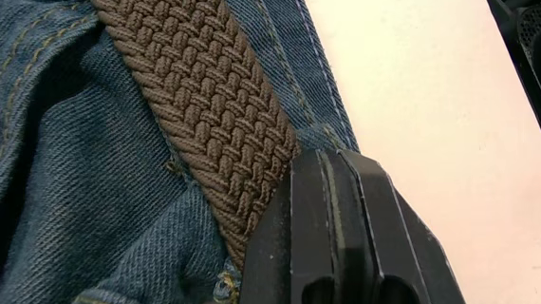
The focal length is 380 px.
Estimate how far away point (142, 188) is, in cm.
8.6
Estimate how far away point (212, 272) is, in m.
0.080
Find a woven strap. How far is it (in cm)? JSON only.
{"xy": [180, 39], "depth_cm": 9.0}
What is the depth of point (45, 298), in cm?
7.0
